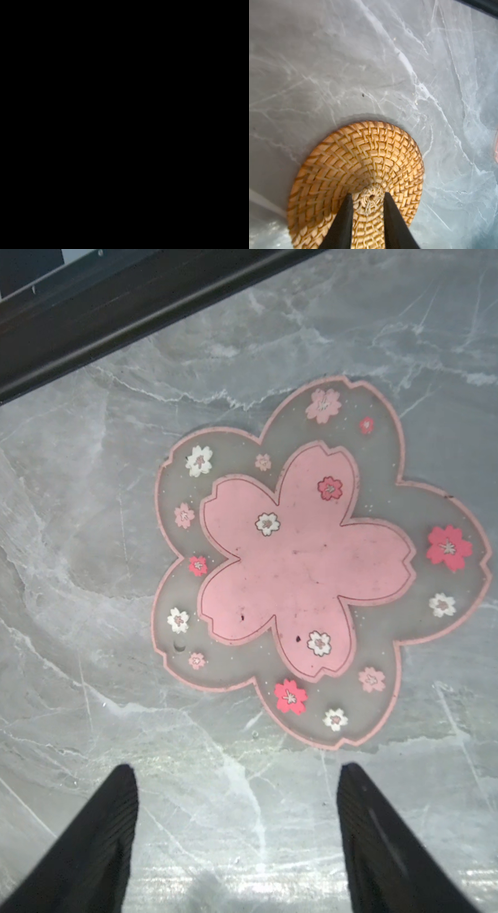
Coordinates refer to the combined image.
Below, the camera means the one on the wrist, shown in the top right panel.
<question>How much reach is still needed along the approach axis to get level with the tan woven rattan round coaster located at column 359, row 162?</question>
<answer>1.4cm</answer>
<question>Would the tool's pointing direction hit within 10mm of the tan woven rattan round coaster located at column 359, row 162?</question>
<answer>no</answer>
